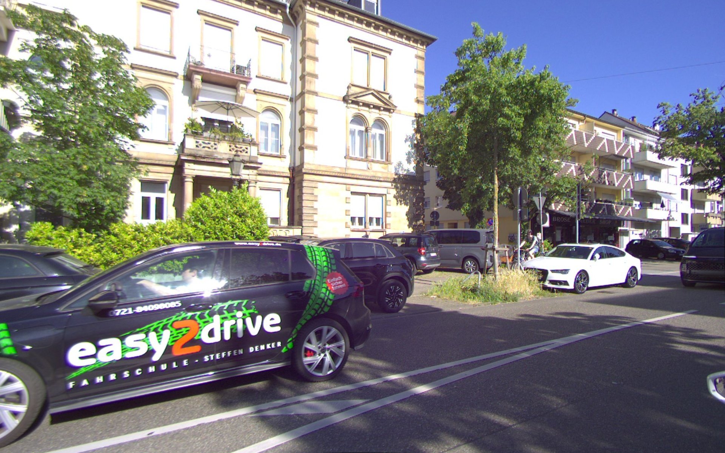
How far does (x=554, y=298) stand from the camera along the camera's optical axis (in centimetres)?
936

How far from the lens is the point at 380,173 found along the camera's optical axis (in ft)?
67.5

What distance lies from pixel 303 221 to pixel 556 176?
60.2ft

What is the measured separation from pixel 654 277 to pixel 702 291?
4466mm

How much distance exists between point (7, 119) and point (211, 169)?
21.9ft

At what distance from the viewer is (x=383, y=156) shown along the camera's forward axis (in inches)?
827

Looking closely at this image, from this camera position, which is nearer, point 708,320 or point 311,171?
point 708,320

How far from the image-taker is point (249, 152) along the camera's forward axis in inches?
661

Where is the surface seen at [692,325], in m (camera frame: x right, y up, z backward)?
(5.43, -1.54, -6.17)

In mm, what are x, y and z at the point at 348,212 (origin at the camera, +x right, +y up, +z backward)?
(-892, 870, -19848)

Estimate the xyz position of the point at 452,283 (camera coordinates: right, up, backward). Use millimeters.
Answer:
(2386, -1421, -10120)

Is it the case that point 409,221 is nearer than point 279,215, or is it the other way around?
point 279,215

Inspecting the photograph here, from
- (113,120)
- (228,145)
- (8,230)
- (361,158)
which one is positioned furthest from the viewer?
(361,158)

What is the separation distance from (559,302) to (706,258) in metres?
6.92

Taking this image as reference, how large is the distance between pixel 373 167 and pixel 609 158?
27.7 meters

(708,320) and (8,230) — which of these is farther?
(8,230)

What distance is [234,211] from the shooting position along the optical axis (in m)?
11.1

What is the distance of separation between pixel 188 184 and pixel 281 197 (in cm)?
483

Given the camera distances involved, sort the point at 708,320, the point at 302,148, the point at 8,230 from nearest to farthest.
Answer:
the point at 708,320 < the point at 8,230 < the point at 302,148

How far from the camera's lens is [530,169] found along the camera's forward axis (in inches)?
709

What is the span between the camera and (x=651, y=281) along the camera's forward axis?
1298cm

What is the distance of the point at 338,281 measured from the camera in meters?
4.18

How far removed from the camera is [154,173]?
53.7 ft
